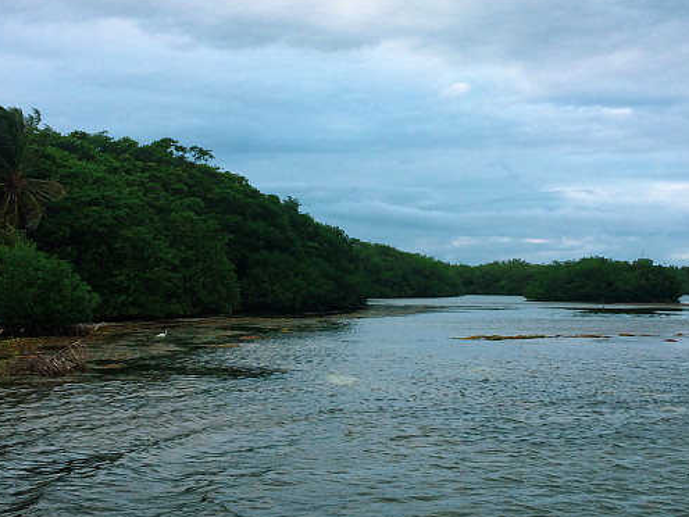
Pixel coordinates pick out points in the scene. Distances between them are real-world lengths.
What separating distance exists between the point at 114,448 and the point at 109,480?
8.96 feet

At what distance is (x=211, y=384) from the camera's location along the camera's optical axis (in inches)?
1061

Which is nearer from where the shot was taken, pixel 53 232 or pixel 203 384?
pixel 203 384

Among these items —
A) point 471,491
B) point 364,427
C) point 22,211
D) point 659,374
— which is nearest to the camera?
point 471,491

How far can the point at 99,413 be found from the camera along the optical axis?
2029cm

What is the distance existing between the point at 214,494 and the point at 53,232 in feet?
166

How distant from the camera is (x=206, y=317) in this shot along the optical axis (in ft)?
246

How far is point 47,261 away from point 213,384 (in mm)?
22208

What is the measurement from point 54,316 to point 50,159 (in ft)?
72.6

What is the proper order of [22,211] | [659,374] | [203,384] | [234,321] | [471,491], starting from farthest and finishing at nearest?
[234,321]
[22,211]
[659,374]
[203,384]
[471,491]

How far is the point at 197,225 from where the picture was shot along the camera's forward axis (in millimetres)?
70903

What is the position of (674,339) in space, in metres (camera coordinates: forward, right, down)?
(54.80, 24.23, 5.95)

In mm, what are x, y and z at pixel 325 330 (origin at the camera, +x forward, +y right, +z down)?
(64106, -1681, 6216)

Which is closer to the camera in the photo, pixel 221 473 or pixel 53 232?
pixel 221 473

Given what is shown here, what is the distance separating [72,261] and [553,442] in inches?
1935

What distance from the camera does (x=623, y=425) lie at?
20.3 meters

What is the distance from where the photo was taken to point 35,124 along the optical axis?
6459 centimetres

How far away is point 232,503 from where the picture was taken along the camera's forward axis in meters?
12.2

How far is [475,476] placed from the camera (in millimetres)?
14451

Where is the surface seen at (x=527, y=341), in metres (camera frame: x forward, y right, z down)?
(53.74, 13.21, 5.97)

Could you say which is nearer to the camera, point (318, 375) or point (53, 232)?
point (318, 375)

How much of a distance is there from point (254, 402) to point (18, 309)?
2545 cm

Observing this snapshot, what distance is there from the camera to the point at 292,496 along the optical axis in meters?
12.7
